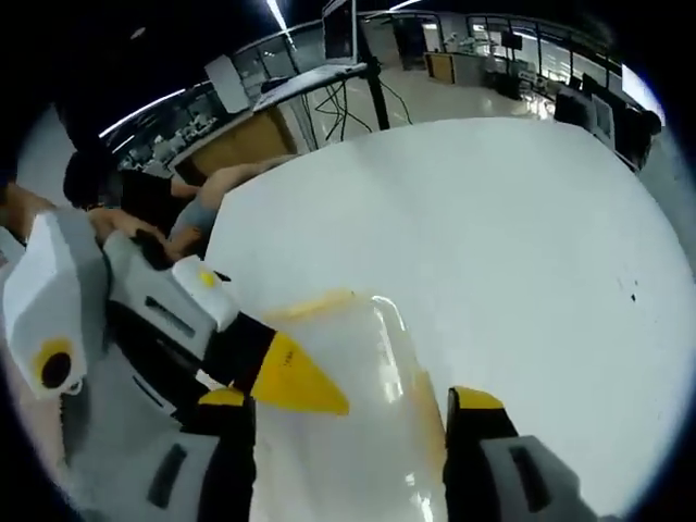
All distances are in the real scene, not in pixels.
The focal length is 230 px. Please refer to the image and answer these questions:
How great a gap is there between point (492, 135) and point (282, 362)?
52.5cm

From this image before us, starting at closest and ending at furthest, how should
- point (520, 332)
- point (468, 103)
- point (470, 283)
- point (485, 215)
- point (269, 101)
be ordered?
point (520, 332) → point (470, 283) → point (485, 215) → point (269, 101) → point (468, 103)

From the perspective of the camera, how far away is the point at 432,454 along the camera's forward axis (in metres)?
0.132

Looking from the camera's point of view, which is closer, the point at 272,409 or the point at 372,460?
the point at 372,460

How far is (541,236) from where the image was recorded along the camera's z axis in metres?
0.201

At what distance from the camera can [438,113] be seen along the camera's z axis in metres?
1.987

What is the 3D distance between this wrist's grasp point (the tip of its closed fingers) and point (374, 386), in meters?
0.058

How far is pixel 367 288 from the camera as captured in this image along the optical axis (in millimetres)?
225

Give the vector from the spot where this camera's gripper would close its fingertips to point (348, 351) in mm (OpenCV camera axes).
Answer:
(-13, 9, 69)

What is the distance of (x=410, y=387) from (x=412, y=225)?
0.576 ft

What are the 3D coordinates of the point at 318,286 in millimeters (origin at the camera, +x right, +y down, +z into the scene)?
(-34, 7, 241)

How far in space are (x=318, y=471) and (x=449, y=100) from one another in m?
3.648

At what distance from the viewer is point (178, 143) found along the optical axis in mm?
3509

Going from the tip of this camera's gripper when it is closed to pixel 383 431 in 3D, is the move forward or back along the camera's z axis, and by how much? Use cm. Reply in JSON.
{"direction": "forward", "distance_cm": 2.5}

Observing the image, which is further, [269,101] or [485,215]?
[269,101]

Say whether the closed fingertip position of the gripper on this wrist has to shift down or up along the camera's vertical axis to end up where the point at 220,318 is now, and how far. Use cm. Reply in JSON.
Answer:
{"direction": "up", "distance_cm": 4.1}

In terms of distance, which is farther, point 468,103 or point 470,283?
point 468,103

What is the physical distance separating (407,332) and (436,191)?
7.67 inches

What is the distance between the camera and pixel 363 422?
0.160 m

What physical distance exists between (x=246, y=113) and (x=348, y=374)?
1.757 m

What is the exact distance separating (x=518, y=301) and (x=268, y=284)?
27.3cm

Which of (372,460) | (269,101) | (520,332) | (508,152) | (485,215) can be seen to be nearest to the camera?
(372,460)

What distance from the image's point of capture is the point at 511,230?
0.712 ft

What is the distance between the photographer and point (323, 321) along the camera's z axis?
0.715 feet

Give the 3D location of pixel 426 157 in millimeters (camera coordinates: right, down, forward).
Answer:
(127, -203, 324)

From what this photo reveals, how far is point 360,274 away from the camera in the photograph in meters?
0.236

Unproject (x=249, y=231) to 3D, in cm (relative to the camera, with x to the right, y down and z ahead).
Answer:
(-15.8, -7.6, 33.0)
